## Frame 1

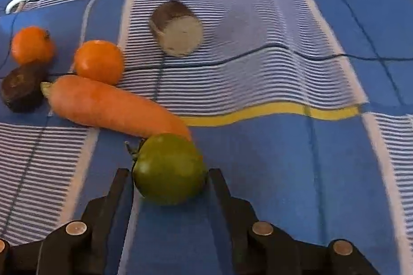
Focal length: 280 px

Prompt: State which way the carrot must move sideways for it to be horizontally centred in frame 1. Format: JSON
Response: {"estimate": "right"}

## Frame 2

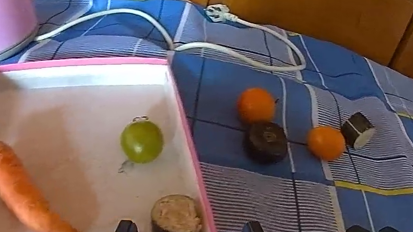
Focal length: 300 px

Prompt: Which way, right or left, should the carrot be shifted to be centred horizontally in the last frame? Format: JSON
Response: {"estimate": "right"}

